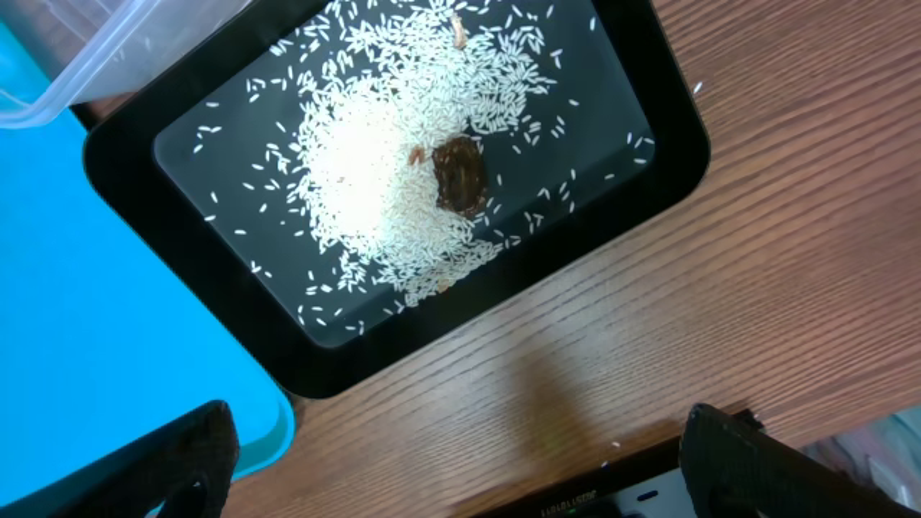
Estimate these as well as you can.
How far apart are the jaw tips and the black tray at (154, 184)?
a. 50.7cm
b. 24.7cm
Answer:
b
